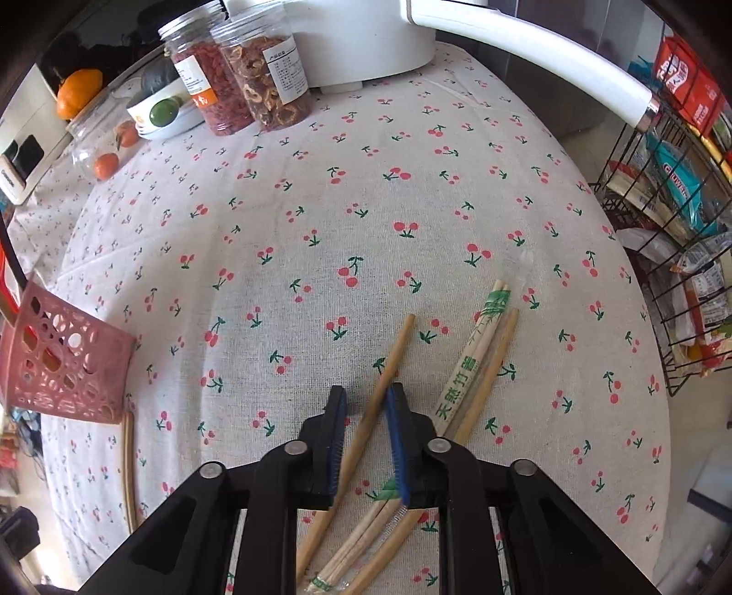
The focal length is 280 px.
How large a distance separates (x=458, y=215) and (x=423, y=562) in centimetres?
19.0

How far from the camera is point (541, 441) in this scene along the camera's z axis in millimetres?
109

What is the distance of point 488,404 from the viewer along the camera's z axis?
0.393ft

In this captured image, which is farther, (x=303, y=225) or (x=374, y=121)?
(x=374, y=121)

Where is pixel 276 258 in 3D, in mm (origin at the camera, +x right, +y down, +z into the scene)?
(-54, -38, 156)

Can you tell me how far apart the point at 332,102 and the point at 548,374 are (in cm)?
27.7

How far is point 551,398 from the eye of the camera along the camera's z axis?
115 mm

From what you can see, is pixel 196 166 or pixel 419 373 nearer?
pixel 419 373

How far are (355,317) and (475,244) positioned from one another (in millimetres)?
78

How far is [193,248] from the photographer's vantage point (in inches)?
6.58

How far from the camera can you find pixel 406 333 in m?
0.132

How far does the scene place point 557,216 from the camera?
147mm

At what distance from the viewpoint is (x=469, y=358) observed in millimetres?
125

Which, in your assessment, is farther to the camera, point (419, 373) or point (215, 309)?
point (215, 309)

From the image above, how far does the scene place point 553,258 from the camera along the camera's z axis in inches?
5.45

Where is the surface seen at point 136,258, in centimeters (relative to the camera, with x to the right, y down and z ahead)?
(-19.5, -5.3, 17.3)

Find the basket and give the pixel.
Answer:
(59, 361)

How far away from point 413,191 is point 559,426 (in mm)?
158

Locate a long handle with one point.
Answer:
(534, 50)
